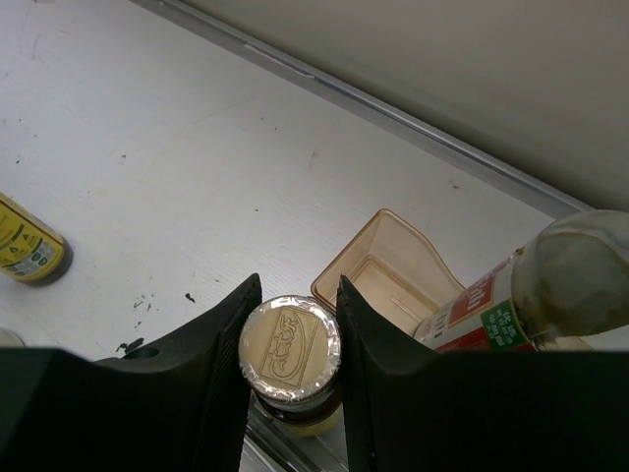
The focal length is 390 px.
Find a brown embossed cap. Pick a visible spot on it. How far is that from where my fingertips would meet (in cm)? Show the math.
Where the fingertips would meet: pixel (298, 284), depth ≈ 14.9 cm
Brown embossed cap: pixel (289, 349), depth ≈ 10.1 cm
Forward = object depth − fingertip depth = 10.1 − 14.9 = -4.8 cm
Right of the fingertips ≈ 0.0 cm
Down from the fingertips ≈ 1.2 cm
Distance = √(forward² + right² + down²) = √((-4.8)² + 0.0² + 1.2²) = 4.9 cm
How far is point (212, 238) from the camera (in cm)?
31.8
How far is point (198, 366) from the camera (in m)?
0.070
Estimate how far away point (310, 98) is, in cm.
39.1
